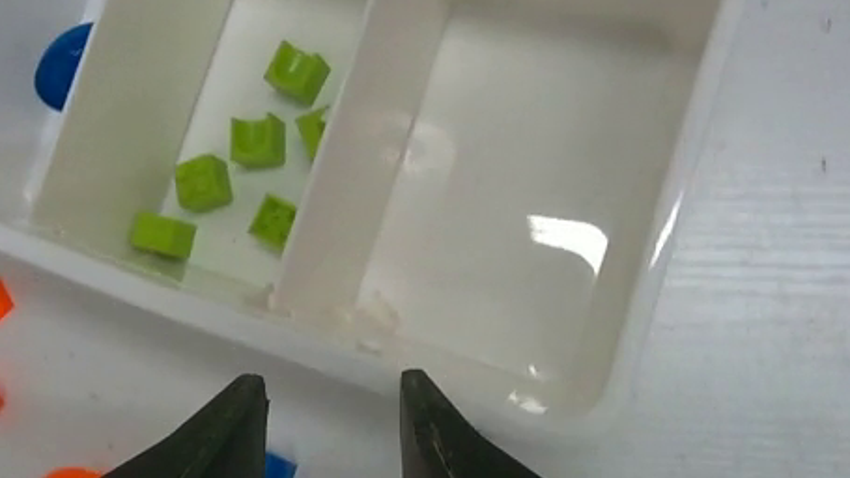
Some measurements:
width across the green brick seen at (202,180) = 2.0 centimetres
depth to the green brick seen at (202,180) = 26.5 centimetres
